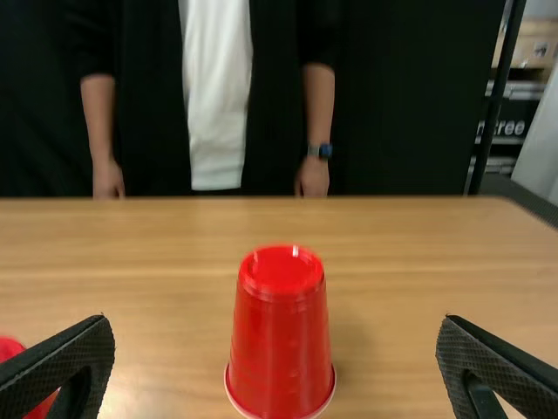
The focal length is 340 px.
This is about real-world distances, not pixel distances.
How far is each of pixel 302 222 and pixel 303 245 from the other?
0.242ft

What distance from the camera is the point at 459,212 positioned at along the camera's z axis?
1.941ft

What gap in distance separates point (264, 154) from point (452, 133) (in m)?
0.393

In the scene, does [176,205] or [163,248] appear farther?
[176,205]

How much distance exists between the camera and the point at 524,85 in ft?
6.767

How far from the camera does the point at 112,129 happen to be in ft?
2.417

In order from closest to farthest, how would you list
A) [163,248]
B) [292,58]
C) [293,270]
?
[293,270]
[163,248]
[292,58]

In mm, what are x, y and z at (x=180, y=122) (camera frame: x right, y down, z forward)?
(-183, -175, 670)

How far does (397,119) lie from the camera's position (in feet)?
2.295

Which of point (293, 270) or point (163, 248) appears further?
point (163, 248)

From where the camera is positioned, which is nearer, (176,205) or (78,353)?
(78,353)

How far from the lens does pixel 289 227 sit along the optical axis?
0.545 metres

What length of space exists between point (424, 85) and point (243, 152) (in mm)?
385

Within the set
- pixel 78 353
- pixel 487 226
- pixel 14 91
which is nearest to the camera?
pixel 78 353

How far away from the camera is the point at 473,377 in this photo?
0.260 ft

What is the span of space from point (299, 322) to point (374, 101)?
0.579 metres

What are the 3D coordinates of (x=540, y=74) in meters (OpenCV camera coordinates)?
(1.679, -0.859, 2.109)

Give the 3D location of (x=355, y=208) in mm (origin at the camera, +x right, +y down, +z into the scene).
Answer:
(146, -5, 607)

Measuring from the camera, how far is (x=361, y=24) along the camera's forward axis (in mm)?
644

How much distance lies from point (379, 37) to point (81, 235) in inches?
25.10

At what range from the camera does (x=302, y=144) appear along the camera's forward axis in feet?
2.313

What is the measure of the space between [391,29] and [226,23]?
1.024 ft

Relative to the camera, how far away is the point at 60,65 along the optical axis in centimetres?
73.5
